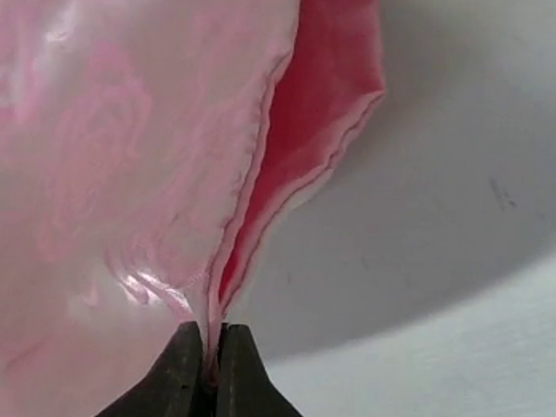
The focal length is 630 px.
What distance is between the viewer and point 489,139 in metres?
0.244

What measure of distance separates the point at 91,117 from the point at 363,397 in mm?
179

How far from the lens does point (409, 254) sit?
26.8 cm

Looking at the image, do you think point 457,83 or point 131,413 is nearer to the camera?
point 131,413

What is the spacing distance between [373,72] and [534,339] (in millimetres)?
121

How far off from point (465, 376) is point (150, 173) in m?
0.155

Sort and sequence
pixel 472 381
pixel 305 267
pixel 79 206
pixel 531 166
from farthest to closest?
pixel 305 267 → pixel 79 206 → pixel 472 381 → pixel 531 166

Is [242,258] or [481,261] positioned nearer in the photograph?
[242,258]

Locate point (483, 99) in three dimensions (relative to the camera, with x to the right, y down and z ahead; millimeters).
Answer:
(77, -40, 243)

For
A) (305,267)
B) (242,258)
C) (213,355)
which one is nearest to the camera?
(213,355)

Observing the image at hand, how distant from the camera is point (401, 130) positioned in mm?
263

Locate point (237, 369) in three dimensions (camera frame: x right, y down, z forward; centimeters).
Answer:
(-0.7, 2.8, 10.7)

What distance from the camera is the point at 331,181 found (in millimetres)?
287

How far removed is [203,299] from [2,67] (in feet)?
0.729

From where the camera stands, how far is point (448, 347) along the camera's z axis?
26.4cm

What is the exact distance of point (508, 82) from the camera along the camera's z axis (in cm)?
23.7

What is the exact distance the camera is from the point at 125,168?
10.32 inches

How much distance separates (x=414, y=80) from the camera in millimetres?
258

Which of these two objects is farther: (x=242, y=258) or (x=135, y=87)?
(x=135, y=87)

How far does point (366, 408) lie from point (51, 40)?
0.224m

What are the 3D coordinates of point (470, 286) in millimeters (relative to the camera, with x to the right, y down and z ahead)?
(77, 32, 254)

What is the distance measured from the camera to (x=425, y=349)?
0.887 feet

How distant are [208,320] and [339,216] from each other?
15.9 cm
